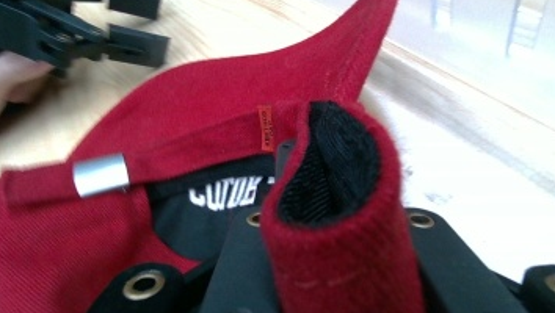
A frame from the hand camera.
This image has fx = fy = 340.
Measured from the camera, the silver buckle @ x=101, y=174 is 17.2 centimeters away.
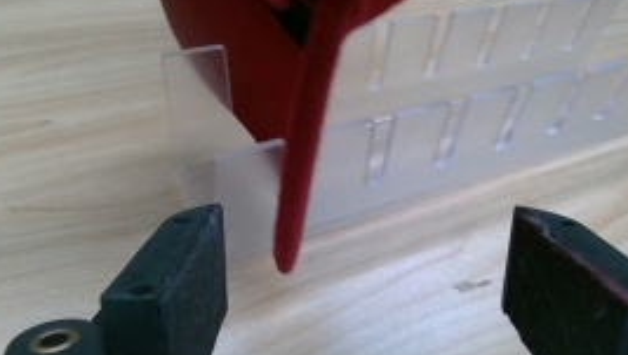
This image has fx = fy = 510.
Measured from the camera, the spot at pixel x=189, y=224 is 9.2 centimeters away.
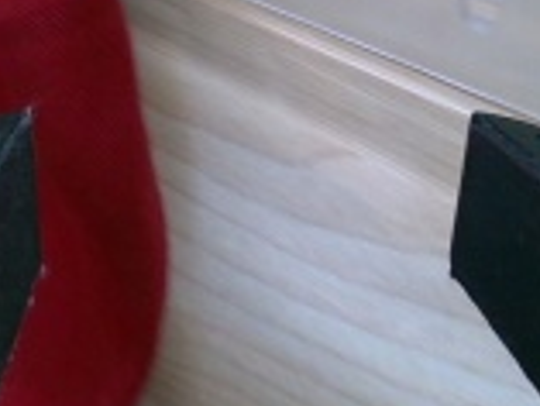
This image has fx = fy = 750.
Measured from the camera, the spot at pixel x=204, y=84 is 23.3 centimeters away.
